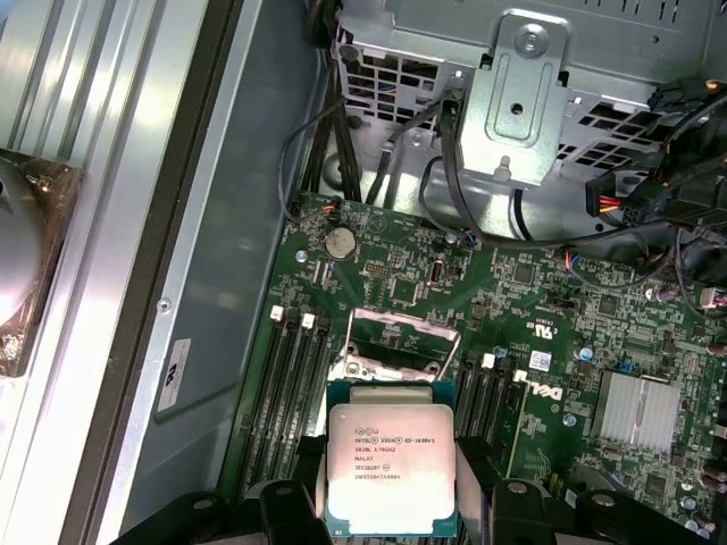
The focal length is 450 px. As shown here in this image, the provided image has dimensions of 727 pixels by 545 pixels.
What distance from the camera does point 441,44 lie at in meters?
0.228

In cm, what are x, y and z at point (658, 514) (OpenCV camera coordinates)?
(6.2, 5.0, 9.3)

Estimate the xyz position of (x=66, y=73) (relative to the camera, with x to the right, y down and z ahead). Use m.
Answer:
(-0.224, -0.155, 0.335)

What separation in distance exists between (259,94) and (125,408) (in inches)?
5.25

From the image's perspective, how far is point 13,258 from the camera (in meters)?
0.294

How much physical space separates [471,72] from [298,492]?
21.2cm

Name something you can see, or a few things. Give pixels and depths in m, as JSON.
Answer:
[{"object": "green circuit-covered motherboard", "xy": [545, 295], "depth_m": 0.295}]

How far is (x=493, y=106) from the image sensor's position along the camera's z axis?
22.2cm

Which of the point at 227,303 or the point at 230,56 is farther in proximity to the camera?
the point at 227,303

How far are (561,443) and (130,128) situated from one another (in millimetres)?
371

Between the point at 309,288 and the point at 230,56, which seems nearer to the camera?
the point at 230,56

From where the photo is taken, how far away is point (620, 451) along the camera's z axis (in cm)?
28.4

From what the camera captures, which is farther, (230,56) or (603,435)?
(603,435)

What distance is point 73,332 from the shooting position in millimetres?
317

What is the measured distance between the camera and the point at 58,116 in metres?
0.331

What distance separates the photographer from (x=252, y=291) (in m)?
0.273

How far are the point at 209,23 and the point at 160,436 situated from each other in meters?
0.164

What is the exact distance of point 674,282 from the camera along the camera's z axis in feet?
0.948
